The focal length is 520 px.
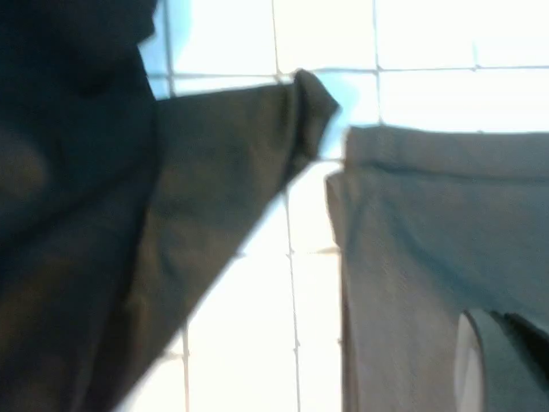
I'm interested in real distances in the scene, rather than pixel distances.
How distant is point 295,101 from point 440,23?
3.26 inches

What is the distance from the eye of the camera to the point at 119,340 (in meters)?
0.202

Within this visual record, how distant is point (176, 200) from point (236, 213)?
2.5 cm

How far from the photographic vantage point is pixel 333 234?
0.722ft

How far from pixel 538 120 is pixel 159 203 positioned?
17.4 cm

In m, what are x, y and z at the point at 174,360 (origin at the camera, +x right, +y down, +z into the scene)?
(-0.041, 0.064, 0.218)

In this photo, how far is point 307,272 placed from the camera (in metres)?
0.219

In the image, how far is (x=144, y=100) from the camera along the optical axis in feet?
0.694

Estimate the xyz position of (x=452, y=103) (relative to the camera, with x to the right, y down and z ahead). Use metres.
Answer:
(0.081, -0.047, 0.232)

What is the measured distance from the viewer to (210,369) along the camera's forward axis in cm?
21.8

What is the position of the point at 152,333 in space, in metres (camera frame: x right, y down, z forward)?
(-0.048, 0.051, 0.209)

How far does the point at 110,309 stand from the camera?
19.7cm

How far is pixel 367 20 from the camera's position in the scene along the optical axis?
229 millimetres

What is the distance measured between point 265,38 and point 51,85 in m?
0.095

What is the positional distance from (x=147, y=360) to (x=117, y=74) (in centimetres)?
11.3

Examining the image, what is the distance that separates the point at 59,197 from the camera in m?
0.176

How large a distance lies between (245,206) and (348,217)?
4.4 centimetres

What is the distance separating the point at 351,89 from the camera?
226mm
